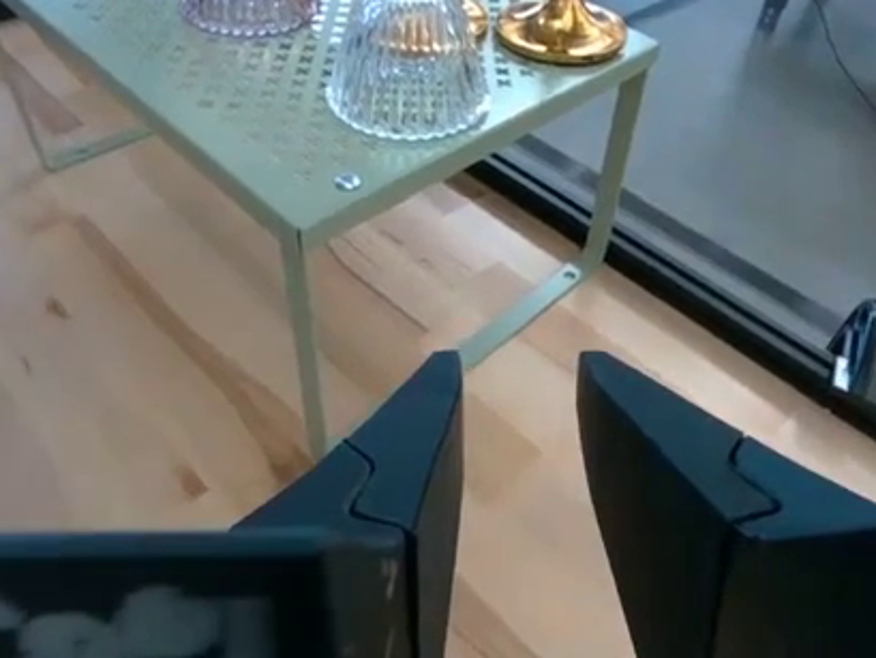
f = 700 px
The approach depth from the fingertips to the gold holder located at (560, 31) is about 10.1 in.
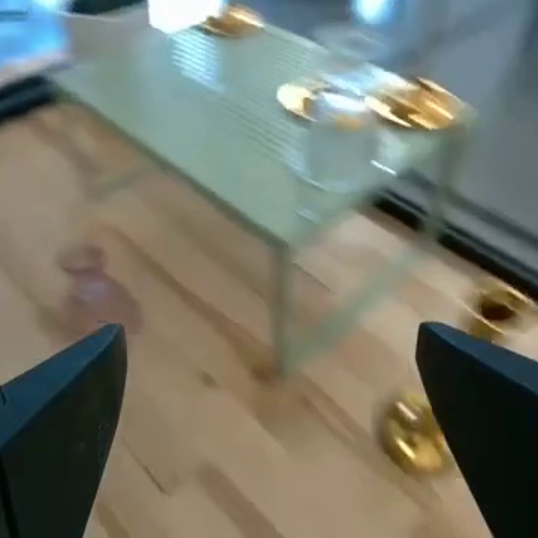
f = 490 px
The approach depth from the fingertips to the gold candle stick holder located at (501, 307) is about 5.5 in.
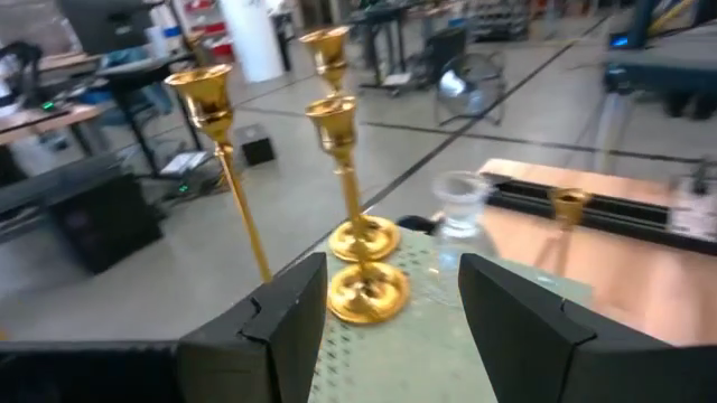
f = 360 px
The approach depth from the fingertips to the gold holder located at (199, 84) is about 3.6 in.
